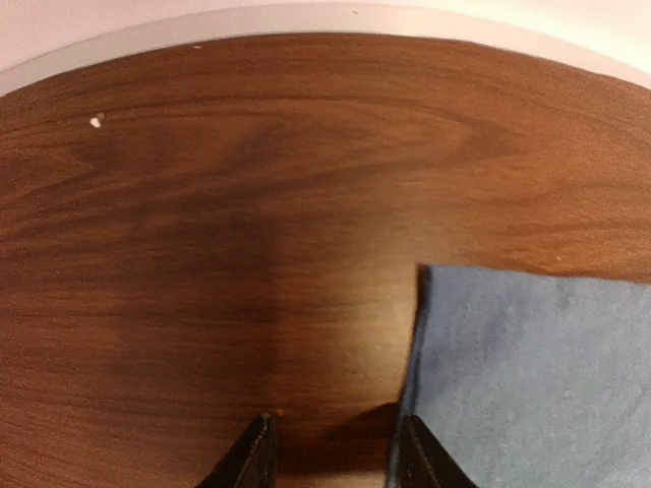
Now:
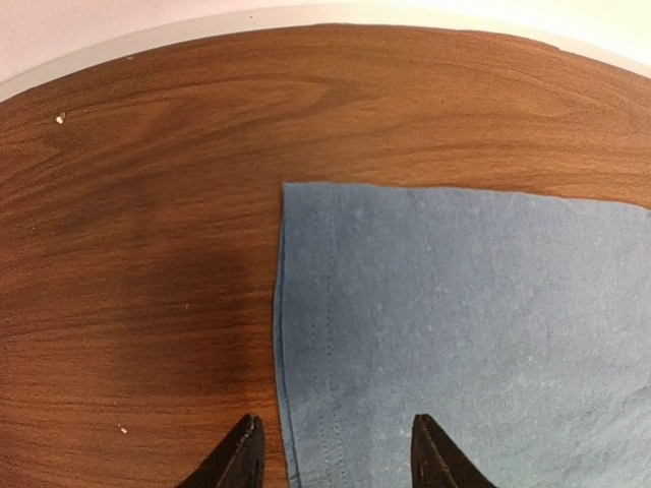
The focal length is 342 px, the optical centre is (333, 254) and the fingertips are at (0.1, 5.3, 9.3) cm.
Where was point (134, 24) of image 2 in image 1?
[206, 3]
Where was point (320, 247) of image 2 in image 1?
[464, 351]
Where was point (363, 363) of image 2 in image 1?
[483, 474]
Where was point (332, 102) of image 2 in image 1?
[475, 151]
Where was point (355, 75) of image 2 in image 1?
[499, 118]
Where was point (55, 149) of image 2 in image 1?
[90, 164]
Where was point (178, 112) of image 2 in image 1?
[269, 136]
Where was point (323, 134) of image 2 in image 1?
[468, 196]
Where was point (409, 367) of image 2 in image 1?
[524, 475]
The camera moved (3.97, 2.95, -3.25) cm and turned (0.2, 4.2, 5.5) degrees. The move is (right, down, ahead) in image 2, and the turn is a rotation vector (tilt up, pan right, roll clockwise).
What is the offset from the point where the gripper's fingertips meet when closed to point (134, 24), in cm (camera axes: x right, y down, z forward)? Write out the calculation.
Match in image 1: (206, 3)
Lens distortion: too large to triangulate
Depth by eye ~ 15.0 cm
Right of the camera ~ -12.0 cm
Down from the camera ~ -13.8 cm
Offset = (right, down, depth) - fingertips = (-12.0, -13.8, 15.0) - (0.1, 5.3, 9.3) = (-12.1, -19.1, 5.7) cm
Between the fingers? no
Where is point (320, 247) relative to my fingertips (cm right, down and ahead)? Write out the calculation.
Match in image 1: (464, 351)
Lens distortion: large, but it has little effect on this depth
With the camera's turn undone = (464, 351) rotated by (-0.2, -4.2, -5.5) degrees = (445, 338)
Shift in x = 445 - 320 = 125 px
Pixels from centre = 445 - 333 = 112 px
Depth = (focal length * move right - pixels from centre * move ahead) / shift = (342 * 3.97 - 112 * (-3.25)) / 125 = (1357.74 - (-364)) / 125 = 1721.74 / 125 = 13.8 cm
Right of the camera = (x - centre x) * depth / focal length = (320 - 333) * 13.8 / 342 = -0.5 cm
Down from the camera = (y - centre y) * depth / focal length = (247 - 254) * 13.8 / 342 = -0.3 cm
Offset = (right, down, depth) - fingertips = (-0.5, -0.3, 13.8) - (0.1, 5.3, 9.3) = (-0.6, -5.6, 4.5) cm
Between the fingers? no
